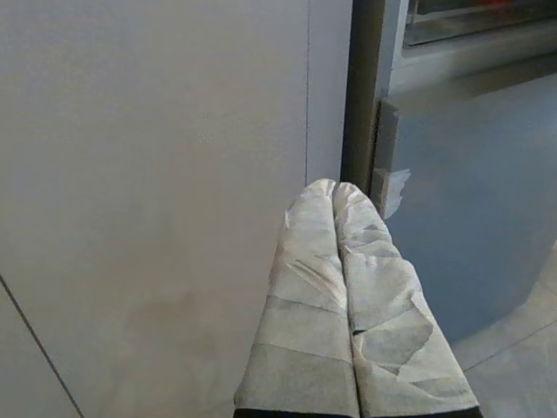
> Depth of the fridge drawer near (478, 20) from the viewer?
About 80.7 centimeters
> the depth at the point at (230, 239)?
About 74.6 centimeters
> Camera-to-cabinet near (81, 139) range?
About 53.9 centimeters
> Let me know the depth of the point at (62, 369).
About 70.0 centimeters
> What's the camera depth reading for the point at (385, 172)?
About 75.4 centimeters
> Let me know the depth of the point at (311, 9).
About 61.6 centimeters
